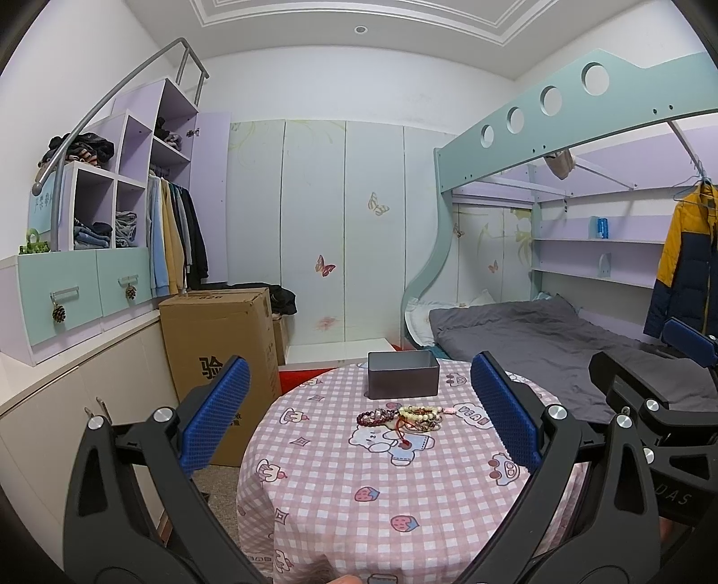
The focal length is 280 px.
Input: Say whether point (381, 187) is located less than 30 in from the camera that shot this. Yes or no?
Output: No.
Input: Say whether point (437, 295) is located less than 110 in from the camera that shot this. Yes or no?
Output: Yes.
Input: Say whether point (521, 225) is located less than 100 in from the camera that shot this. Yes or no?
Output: Yes.
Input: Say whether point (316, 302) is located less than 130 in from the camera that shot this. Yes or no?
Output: Yes.
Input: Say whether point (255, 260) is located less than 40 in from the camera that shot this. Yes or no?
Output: No.
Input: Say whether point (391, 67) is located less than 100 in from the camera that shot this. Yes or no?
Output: Yes.
